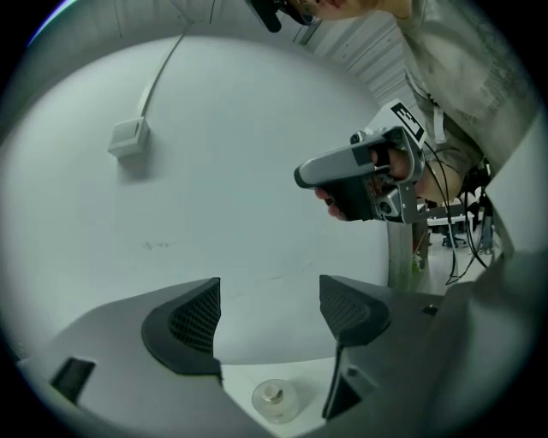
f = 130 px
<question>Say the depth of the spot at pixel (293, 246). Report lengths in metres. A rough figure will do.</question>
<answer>0.31</answer>
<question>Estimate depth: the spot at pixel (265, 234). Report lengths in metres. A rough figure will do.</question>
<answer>0.29</answer>
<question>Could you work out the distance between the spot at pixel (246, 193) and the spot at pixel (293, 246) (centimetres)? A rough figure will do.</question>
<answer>17</answer>
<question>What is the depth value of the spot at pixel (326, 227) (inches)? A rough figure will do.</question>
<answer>14</answer>
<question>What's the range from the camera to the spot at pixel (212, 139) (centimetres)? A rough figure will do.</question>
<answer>27</answer>
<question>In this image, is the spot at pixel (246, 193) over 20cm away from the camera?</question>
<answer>yes</answer>
